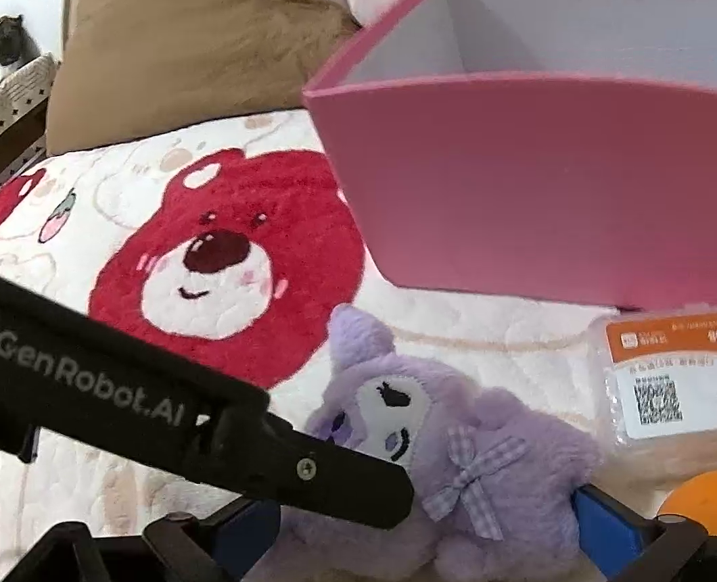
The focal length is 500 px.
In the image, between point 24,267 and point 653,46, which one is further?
point 24,267

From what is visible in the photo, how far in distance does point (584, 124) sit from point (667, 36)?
0.204 m

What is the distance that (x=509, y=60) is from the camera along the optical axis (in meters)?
0.331

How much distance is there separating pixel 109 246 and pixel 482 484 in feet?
1.178

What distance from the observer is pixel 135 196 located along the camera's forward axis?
17.01 inches

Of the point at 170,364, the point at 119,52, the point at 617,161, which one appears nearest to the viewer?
the point at 170,364

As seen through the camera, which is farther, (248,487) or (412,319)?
(412,319)

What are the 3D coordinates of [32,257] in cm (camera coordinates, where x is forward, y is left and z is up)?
(43.6, 32.9, 4.8)

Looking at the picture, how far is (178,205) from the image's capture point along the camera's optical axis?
1.260ft

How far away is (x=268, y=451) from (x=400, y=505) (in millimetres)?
45

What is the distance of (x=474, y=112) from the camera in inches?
6.54

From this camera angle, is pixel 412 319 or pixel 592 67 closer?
pixel 412 319

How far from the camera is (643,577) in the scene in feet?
0.197

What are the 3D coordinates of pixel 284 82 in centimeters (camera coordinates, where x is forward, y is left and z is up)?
(42.3, 6.8, 18.6)

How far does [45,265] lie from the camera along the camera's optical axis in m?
0.408

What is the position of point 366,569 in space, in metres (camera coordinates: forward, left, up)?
(0.130, -0.001, -0.079)

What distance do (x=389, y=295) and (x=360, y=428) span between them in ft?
0.344

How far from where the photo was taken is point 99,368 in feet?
0.252

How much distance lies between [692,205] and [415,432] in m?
0.127

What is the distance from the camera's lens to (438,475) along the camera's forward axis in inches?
5.11

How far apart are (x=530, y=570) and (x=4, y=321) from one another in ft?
0.457

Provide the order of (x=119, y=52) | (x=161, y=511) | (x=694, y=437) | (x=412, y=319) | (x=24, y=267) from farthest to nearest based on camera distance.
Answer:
1. (x=119, y=52)
2. (x=24, y=267)
3. (x=412, y=319)
4. (x=161, y=511)
5. (x=694, y=437)

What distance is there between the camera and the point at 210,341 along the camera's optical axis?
10.12 inches
